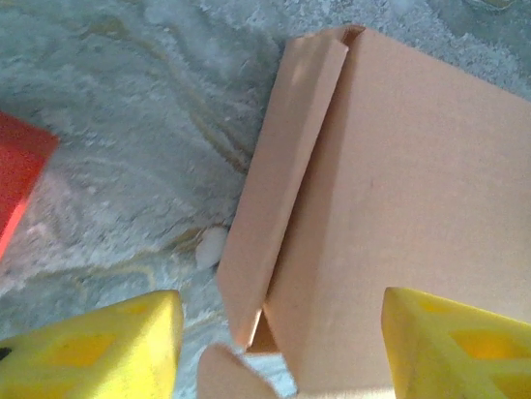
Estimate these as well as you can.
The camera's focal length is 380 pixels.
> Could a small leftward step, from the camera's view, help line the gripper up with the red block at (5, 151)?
yes
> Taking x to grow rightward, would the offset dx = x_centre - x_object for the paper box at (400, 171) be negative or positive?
negative
